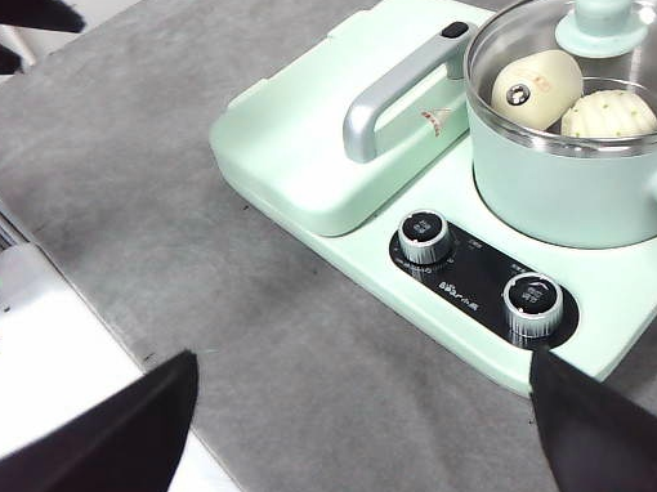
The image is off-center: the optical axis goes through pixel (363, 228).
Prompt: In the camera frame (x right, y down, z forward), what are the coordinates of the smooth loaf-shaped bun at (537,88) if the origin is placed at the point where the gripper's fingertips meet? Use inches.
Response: (4.2, -4.6, 9.3)

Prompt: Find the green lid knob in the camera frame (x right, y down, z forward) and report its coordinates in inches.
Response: (5.1, -4.3, 12.4)

